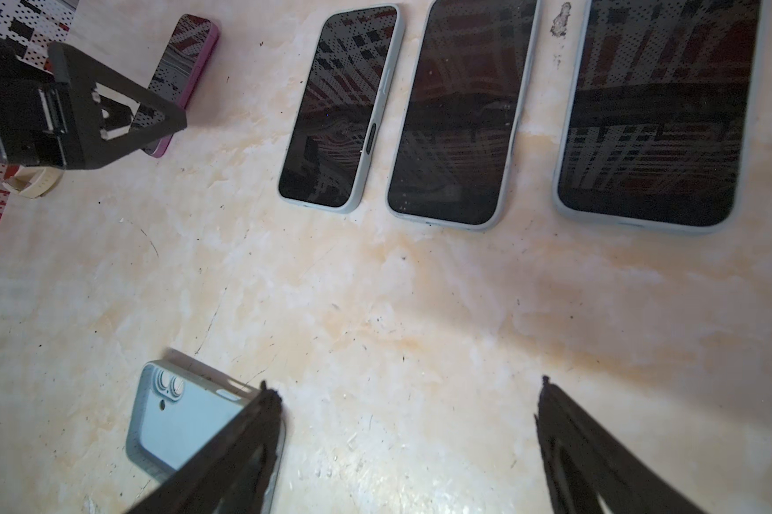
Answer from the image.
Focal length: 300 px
Prompt: How far in the gripper's pointing direction does the case @ (347, 208) lie beyond the fingertips (centimeters)? Roughly is fine.
Response: about 13cm

Prompt: which direction should the robot hand go, and how much, to face the magenta phone @ (188, 49) straight on
In centimeters, please. Roughly is fine.
Response: 23cm left, 12cm up

Prompt: What forward distance along the approach axis separates the fingertips from the magenta phone @ (188, 49) (centimeters)? Roughly is fine.
Response: about 30cm

Prompt: lateral delta fingertips to the case @ (347, 208)
In centimeters, please. Roughly is fine.
Response: 4cm left

